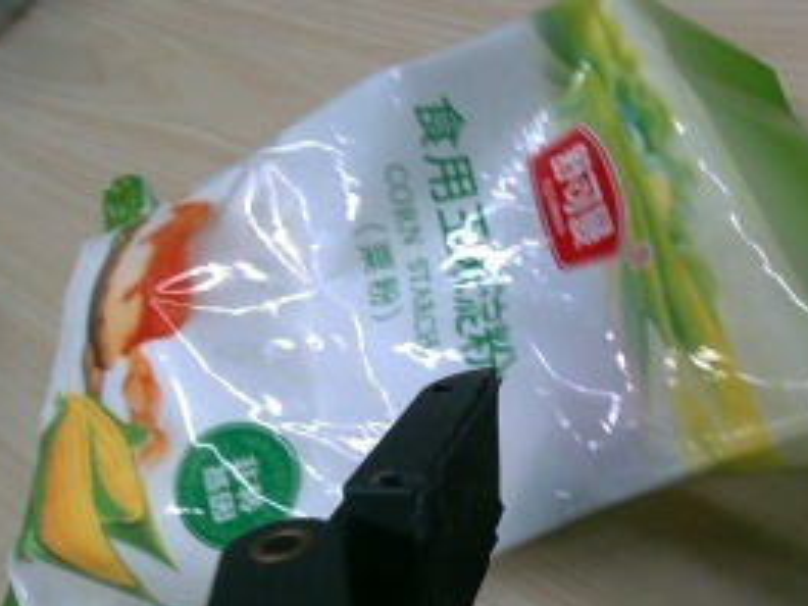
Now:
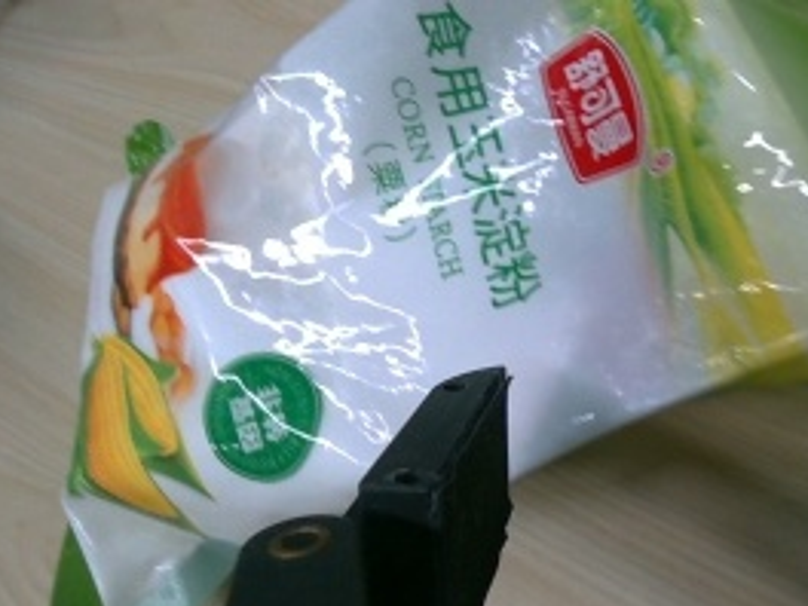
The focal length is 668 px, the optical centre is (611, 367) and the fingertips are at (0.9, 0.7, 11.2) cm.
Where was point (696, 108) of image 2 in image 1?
[673, 206]
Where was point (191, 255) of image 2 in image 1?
[174, 321]
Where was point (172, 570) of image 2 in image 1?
out of view
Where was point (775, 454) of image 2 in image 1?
[746, 537]
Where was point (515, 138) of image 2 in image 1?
[501, 224]
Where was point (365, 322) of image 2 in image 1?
[346, 398]
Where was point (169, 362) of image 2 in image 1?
[142, 427]
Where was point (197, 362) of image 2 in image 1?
[172, 428]
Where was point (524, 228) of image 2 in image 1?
[502, 304]
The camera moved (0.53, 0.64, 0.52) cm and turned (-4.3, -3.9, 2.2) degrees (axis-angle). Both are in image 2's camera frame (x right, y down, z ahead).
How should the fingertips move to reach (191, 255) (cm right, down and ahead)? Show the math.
In image 1: (174, 321)
Lens distortion: small
With the camera's turn undone = (174, 321) rotated by (4.3, 3.9, -2.2) degrees = (231, 289)
Shift in x = 231 - 191 = 40 px
Pixels from centre = 231 - 611 = -380 px
Depth = (focal length × move right - pixels from centre × move ahead) / shift = (668 × 0.53 - (-380) × 0.52) / 40 = (354.04 - (-197.6)) / 40 = 551.64 / 40 = 13.8 cm
Right of the camera = (x - centre x) × depth / focal length = (191 - 611) × 13.8 / 668 = -8.7 cm
Down from the camera = (y - centre y) × depth / focal length = (255 - 367) × 13.8 / 668 = -2.3 cm
From the fingertips = (right, down, depth) - fingertips = (-8.7, -2.3, 13.8) - (0.9, 0.7, 11.2) = (-9.6, -3.0, 2.6) cm
Between the fingers? no
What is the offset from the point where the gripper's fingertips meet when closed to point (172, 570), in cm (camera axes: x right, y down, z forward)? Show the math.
In image 1: out of view, so can't triangulate
Depth ≈ 15.1 cm
Right of the camera = (x - centre x) × depth / focal length = (172 - 611) × 15.1 / 668 = -9.9 cm
Down from the camera = (y - centre y) × depth / focal length = (570 - 367) × 15.1 / 668 = 4.6 cm
From the fingertips = (right, down, depth) - fingertips = (-9.9, 4.6, 15.1) - (0.9, 0.7, 11.2) = (-10.8, 3.9, 3.9) cm
Between the fingers? no
